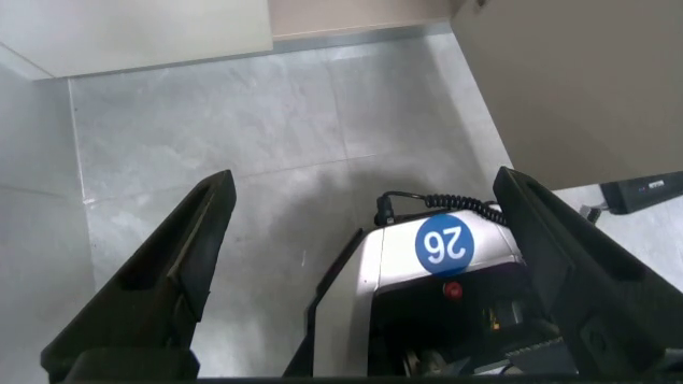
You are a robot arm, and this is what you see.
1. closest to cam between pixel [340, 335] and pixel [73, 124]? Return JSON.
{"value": "pixel [340, 335]"}
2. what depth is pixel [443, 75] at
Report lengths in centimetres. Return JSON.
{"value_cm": 85.6}
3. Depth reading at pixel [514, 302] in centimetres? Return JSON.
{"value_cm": 56.4}
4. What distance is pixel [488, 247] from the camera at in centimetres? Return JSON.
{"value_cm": 56.5}
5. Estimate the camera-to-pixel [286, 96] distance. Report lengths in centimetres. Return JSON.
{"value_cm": 79.2}
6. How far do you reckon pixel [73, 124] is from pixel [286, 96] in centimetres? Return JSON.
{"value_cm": 43.9}
